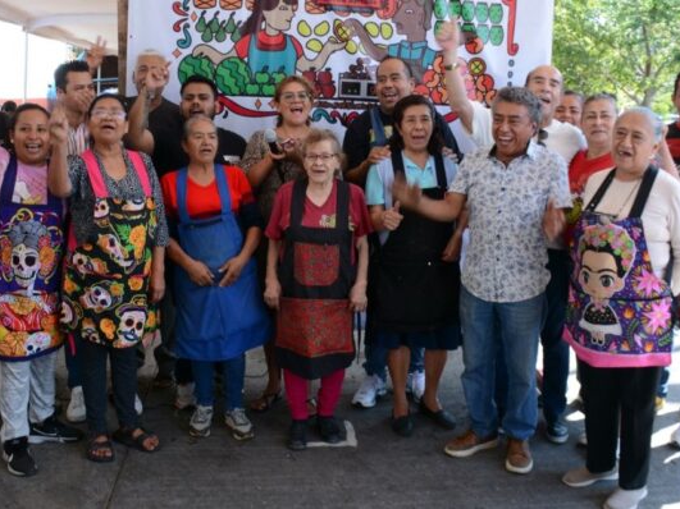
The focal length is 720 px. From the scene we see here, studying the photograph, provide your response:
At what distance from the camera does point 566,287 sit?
11.9ft

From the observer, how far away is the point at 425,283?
3.60m

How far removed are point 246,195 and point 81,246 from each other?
873 millimetres

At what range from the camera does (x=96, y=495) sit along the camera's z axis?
10.2 ft

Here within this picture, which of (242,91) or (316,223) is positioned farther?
(242,91)

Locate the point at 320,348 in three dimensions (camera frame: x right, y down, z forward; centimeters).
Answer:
(-10, 46, 351)

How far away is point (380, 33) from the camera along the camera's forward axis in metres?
4.73

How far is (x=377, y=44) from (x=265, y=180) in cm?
145

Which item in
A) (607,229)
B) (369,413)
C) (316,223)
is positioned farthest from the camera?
(369,413)

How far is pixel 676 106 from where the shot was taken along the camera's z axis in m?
4.05

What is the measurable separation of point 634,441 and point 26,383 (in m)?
2.72

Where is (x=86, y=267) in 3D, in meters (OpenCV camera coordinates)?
(-1.15, 0.06, 3.21)

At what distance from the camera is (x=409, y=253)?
3.60 metres

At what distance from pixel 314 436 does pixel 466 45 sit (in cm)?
276

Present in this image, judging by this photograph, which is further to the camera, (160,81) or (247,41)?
(247,41)

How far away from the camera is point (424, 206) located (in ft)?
11.1

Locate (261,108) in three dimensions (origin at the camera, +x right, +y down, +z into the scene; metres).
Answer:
(-0.52, -0.97, 4.70)

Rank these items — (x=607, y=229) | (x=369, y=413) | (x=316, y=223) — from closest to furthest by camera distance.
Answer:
(x=607, y=229)
(x=316, y=223)
(x=369, y=413)

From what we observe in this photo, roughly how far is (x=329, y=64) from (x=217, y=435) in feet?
8.12

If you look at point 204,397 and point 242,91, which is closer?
point 204,397

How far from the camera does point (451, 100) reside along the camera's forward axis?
12.4ft

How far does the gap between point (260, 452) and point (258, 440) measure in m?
0.14

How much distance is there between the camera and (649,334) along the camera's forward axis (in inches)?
116
